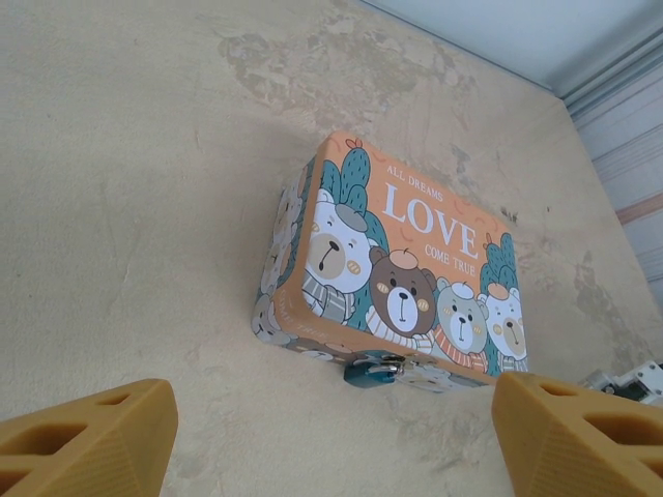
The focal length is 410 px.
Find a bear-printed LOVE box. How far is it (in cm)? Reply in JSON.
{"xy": [385, 264], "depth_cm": 23.6}
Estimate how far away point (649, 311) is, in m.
0.579
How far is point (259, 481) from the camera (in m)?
0.223
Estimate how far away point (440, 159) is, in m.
0.446
